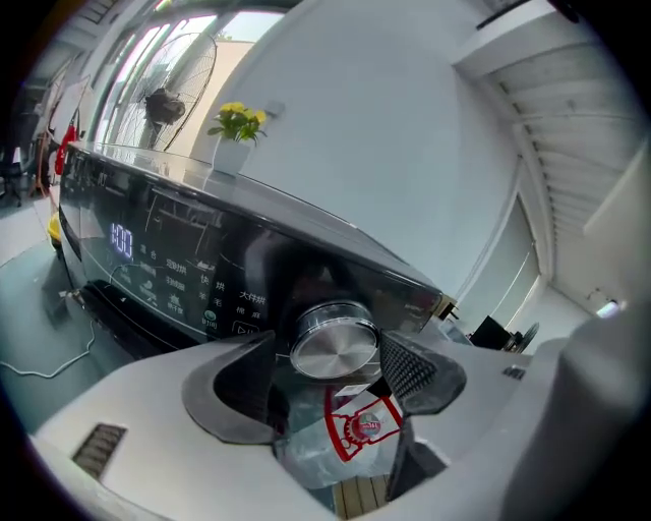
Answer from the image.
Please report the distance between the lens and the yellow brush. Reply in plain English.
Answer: I can't find the yellow brush in this picture.
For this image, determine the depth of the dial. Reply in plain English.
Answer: The dial sits 8.8 cm from the camera.
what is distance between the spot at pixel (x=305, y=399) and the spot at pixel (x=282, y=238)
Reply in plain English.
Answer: The 3D distance between the spot at pixel (x=305, y=399) and the spot at pixel (x=282, y=238) comes to 18.7 cm.
